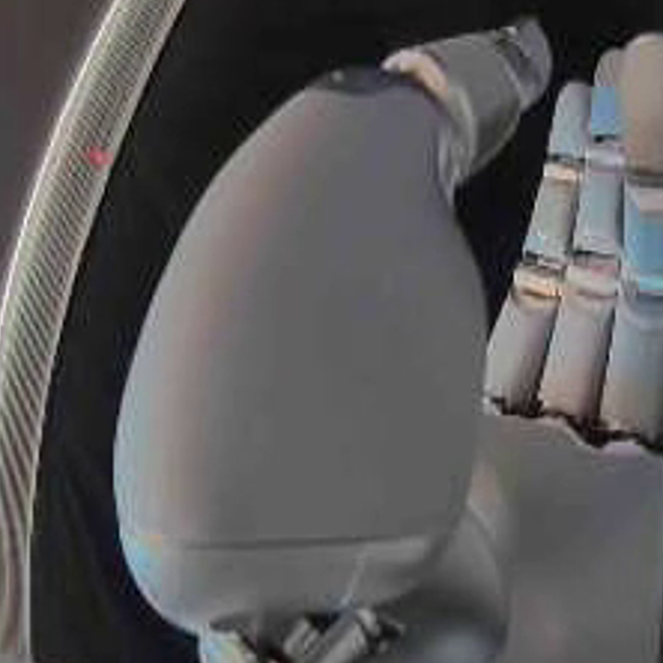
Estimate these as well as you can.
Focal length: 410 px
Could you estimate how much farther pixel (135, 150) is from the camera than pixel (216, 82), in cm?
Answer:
18.4 cm.
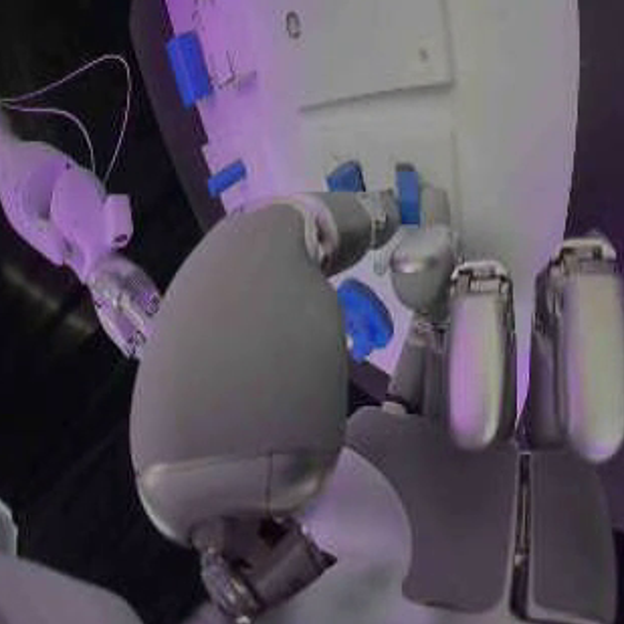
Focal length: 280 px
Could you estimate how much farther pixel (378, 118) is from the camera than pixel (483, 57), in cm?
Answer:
5.4 cm.
